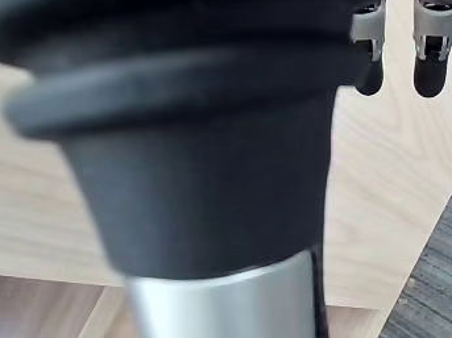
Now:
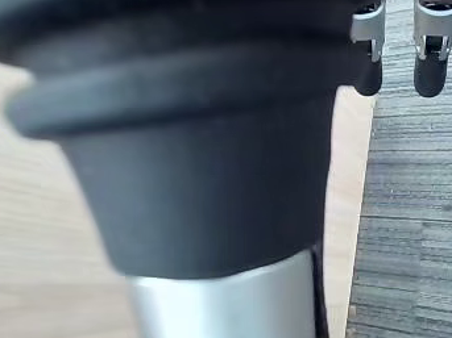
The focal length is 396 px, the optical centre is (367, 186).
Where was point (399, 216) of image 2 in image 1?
out of view
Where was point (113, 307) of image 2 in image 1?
hidden
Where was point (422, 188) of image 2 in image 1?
out of view
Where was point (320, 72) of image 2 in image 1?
on the gripper
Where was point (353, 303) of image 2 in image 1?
[414, 276]
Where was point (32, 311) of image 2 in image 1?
hidden
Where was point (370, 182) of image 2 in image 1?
out of view
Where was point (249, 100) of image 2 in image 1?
on the gripper
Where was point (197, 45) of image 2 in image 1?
on the gripper
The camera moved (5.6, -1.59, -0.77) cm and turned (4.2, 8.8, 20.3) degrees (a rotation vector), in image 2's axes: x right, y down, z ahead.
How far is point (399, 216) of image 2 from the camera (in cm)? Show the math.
Match in image 1: out of view, so can't triangulate
Depth ≈ 65.6 cm
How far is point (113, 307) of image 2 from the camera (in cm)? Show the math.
Match in image 1: hidden, so can't triangulate
Depth ≈ 29.0 cm
